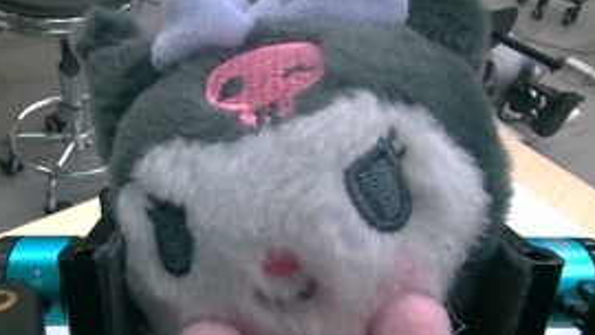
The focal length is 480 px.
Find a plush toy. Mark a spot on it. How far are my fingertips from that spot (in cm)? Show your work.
Where the fingertips would meet: pixel (285, 238), depth ≈ 11.4 cm
Plush toy: pixel (300, 150), depth ≈ 7.1 cm
Forward = object depth − fingertip depth = 7.1 − 11.4 = -4.3 cm
Right of the fingertips ≈ -0.1 cm
Down from the fingertips ≈ -1.6 cm
Distance = √(forward² + right² + down²) = √((-4.3)² + (-0.1)² + (-1.6)²) = 4.6 cm
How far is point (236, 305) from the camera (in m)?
0.074
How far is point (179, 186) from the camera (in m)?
0.075
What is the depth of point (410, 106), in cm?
7.3
